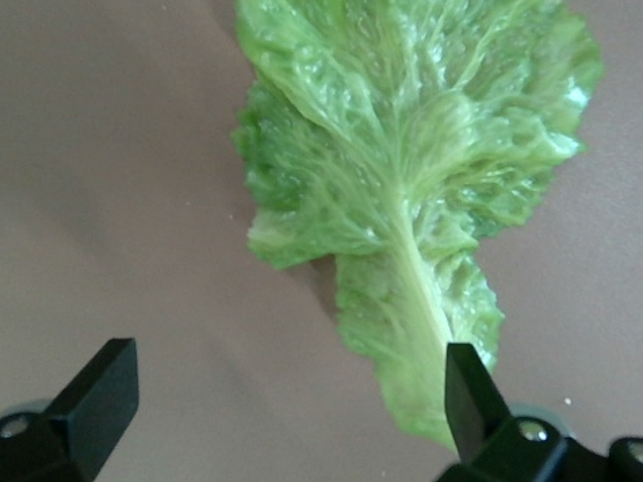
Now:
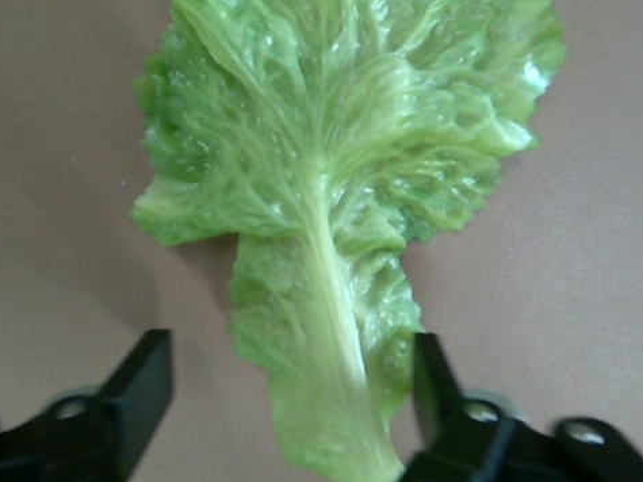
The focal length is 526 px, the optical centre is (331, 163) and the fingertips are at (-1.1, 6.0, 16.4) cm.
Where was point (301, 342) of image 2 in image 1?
[401, 336]
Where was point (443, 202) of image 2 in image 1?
[505, 203]
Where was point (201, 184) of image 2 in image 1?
[298, 212]
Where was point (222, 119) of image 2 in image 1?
[310, 157]
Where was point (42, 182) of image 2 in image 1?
[165, 224]
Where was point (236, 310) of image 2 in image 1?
[342, 314]
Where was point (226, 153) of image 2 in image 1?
[316, 184]
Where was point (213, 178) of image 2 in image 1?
[307, 206]
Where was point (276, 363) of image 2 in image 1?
[381, 353]
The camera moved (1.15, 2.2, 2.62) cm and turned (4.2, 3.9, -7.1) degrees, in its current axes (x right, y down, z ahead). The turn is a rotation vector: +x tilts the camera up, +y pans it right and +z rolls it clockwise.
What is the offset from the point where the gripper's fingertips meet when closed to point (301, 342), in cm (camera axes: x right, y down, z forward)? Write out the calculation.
In image 1: (401, 336)
Lens distortion: small
Corrected for the turn = (401, 336) rotated by (-4.2, -3.9, 7.1) degrees = (342, 384)
Parallax in y = 384 - 342 = 42 px
Pixels from centre = 384 - 163 = 221 px
Depth = (focal length * move down - pixels from centre * move ahead) / parallax = (526 * 2.2 - 221 * 2.62) / 42 = (1157.2 - 579.02) / 42 = 578.18 / 42 = 13.8 cm
Right of the camera = (x - centre x) * depth / focal length = (301 - 331) * 13.8 / 526 = -0.8 cm
Down from the camera = (y - centre y) * depth / focal length = (342 - 163) * 13.8 / 526 = 4.7 cm
Offset = (right, down, depth) - fingertips = (-0.8, 4.7, 13.8) - (-1.1, 6.0, 16.4) = (0.3, -1.3, -2.6) cm
Between the fingers? maybe
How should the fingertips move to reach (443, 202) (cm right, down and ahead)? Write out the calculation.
In image 1: (505, 203)
Lens distortion: small
Corrected for the turn = (505, 203) rotated by (-4.2, -3.9, 7.1) degrees = (459, 260)
Parallax in y = 260 - 202 = 58 px
Pixels from centre = 260 - 163 = 97 px
Depth = (focal length * move down - pixels from centre * move ahead) / parallax = (526 * 2.2 - 97 * 2.62) / 58 = (1157.2 - 254.14) / 58 = 903.06 / 58 = 15.6 cm
Right of the camera = (x - centre x) * depth / focal length = (443 - 331) * 15.6 / 526 = 3.3 cm
Down from the camera = (y - centre y) * depth / focal length = (202 - 163) * 15.6 / 526 = 1.2 cm
Offset = (right, down, depth) - fingertips = (3.3, 1.2, 15.6) - (-1.1, 6.0, 16.4) = (4.4, -4.8, -0.8) cm
Between the fingers? no
